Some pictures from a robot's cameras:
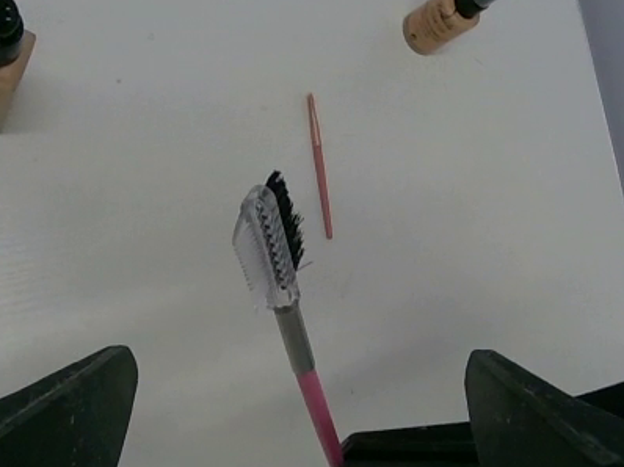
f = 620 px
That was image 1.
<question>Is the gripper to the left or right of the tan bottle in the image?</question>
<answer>Left</answer>
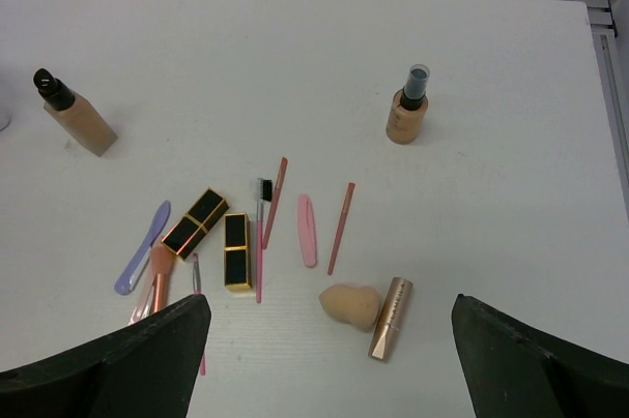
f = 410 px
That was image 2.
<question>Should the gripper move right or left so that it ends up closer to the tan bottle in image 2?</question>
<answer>Left</answer>
